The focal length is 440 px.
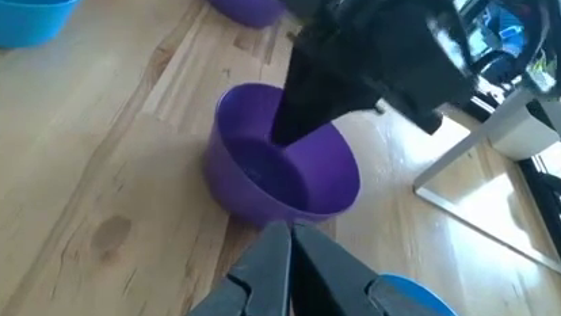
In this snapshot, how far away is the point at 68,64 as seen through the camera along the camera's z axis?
1.009 ft

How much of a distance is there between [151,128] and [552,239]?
1.671 ft

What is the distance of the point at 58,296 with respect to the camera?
0.207 metres

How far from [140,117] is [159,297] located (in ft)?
0.449

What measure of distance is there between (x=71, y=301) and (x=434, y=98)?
0.754 feet

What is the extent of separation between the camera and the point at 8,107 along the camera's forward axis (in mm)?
258

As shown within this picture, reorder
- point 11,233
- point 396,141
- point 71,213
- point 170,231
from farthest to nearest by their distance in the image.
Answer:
point 396,141 > point 170,231 > point 71,213 > point 11,233

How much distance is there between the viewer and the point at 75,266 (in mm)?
221

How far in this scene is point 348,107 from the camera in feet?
1.010

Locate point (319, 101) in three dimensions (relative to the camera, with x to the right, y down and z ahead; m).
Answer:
(0.026, -0.039, 0.304)

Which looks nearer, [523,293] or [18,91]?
[18,91]

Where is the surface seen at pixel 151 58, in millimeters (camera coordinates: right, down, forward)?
(-109, -83, 363)

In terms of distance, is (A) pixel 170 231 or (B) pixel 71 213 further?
(A) pixel 170 231

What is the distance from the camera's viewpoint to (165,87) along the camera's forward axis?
35.0 cm

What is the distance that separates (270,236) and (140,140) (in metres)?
0.229

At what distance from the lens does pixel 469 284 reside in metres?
0.402

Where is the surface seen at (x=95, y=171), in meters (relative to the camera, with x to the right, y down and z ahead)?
(-0.114, 0.008, 0.264)

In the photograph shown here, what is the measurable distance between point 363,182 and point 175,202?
0.647 feet

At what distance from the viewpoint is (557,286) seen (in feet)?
1.599

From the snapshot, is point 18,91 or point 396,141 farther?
point 396,141

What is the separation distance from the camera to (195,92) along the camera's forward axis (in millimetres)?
365

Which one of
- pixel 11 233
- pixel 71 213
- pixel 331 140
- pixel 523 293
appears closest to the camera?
pixel 11 233

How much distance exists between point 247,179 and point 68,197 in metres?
0.104
